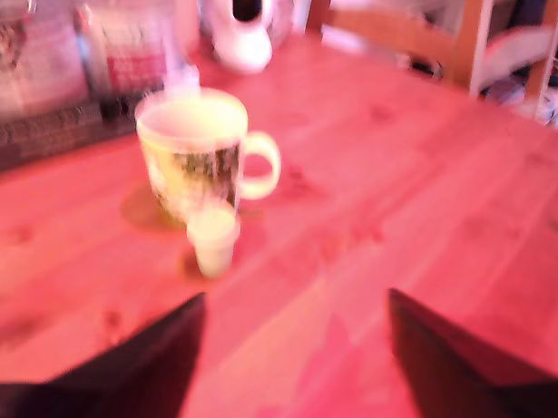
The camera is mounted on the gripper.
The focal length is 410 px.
### What distance separates the cup at (200, 154) from the camera? (Use 'skip' if it's out of view.)
Its depth is about 28.6 cm.

### How much distance separates the camera from the surface at (114, 149)?
41.6 cm from the camera.

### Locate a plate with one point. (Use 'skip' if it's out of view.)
skip

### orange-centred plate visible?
Nope.

